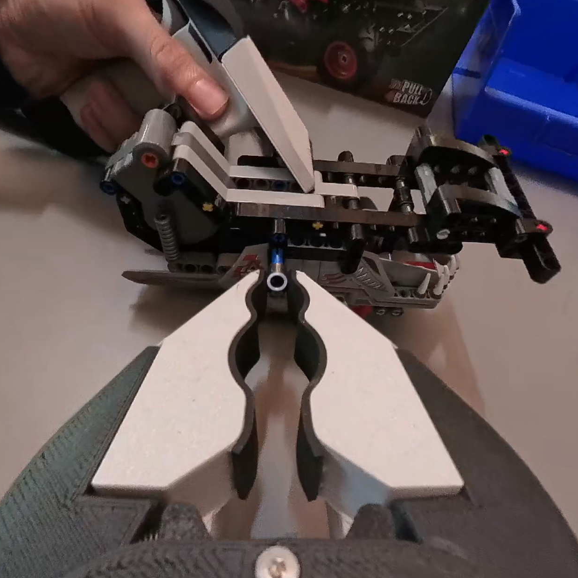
The picture puts point x=156, y=196 at a depth of 146 millimetres.
Straight-line distance, point x=527, y=285 to point x=156, y=196: 260 millimetres.
Of point x=323, y=557 and point x=401, y=69, the one in front from the camera's view is point x=323, y=557.
Point x=214, y=328 lies at roughly 99 millimetres from the camera.
Looking through the camera, point x=248, y=524 is about 148 millimetres away.
In the real scene, point x=214, y=328 and point x=323, y=557 are separated by 62 millimetres, point to point.
The distance from the camera to point x=304, y=443 is 74 millimetres.
Taking depth into account, point x=248, y=524 and point x=401, y=69 are 388 millimetres apart.
